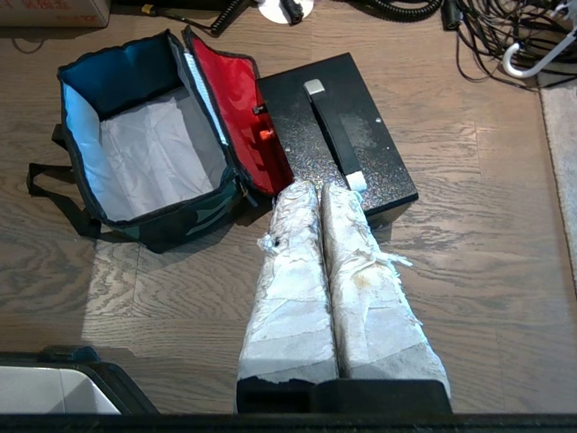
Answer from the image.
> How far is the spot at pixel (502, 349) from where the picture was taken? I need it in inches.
25.7
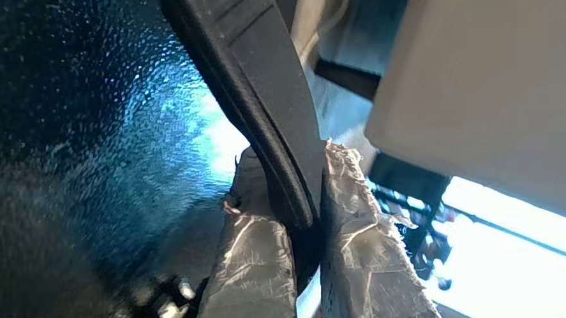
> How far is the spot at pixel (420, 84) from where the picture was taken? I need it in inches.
25.8
